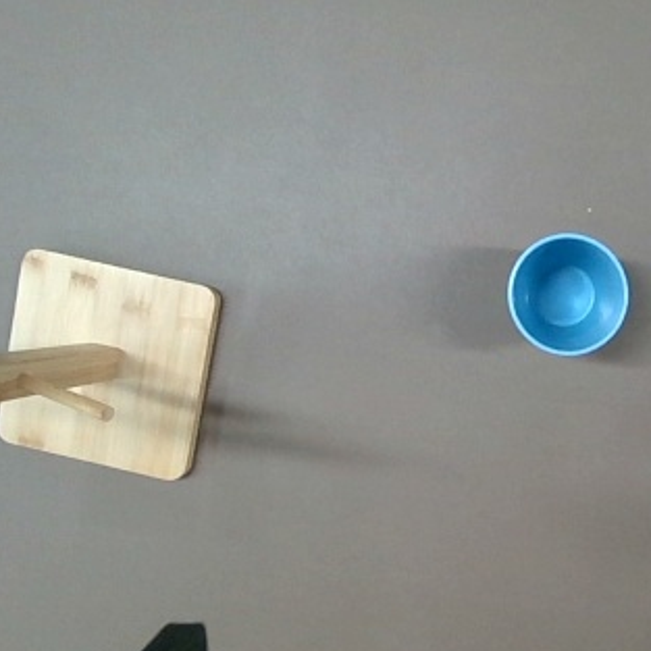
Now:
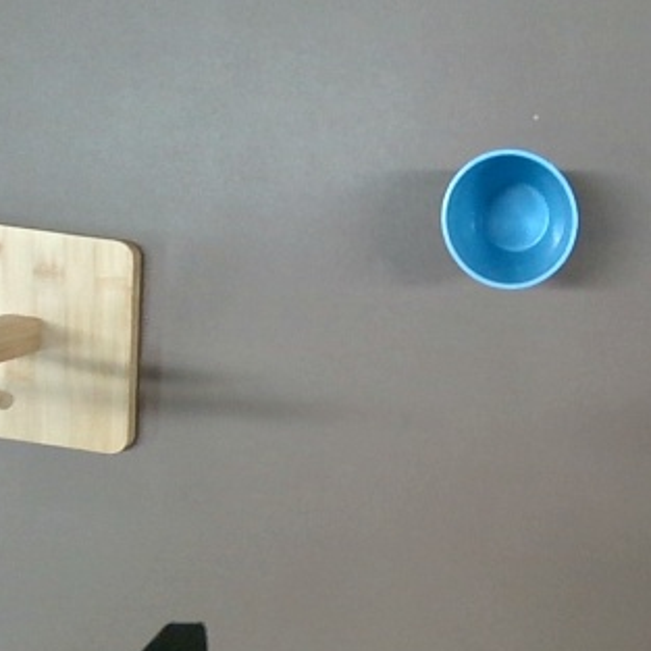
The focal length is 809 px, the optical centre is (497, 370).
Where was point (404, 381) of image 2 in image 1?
[448, 436]
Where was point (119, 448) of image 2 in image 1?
[176, 475]
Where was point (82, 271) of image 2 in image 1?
[166, 310]
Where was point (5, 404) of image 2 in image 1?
[102, 418]
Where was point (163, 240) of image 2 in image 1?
[243, 288]
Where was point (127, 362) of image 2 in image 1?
[195, 396]
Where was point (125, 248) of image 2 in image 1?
[209, 293]
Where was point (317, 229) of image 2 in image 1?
[384, 291]
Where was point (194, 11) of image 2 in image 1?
[298, 93]
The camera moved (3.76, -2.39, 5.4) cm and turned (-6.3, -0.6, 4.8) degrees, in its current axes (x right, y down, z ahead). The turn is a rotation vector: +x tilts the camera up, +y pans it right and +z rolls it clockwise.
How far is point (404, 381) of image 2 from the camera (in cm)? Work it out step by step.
Same point in image 1: (448, 436)
Lens distortion: small
Without the rotation = (448, 436) rotated by (6.3, 0.6, -4.8) degrees = (459, 350)
Disparity in x = 459 − 404 = 55 px
Pixels from centre = 459 − 497 = -38 px
Depth = (focal length × move right − pixels from centre × move ahead) ÷ disparity = (809 × 3.76 − (-38) × 5.4) ÷ 55 = (3041.84 − (-205.2)) ÷ 55 = 3247.04 ÷ 55 = 59.0 cm
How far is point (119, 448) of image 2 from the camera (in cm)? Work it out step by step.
Same point in image 1: (176, 475)
Lens distortion: small
Without the rotation = (176, 475) rotated by (6.3, 0.6, -4.8) degrees = (195, 411)
Disparity in x = 195 − 119 = 76 px
Pixels from centre = 195 − 497 = -302 px
Depth = (focal length × move right − pixels from centre × move ahead) ÷ disparity = (809 × 3.76 − (-302) × 5.4) ÷ 76 = (3041.84 − (-1630.8)) ÷ 76 = 4672.64 ÷ 76 = 61.5 cm
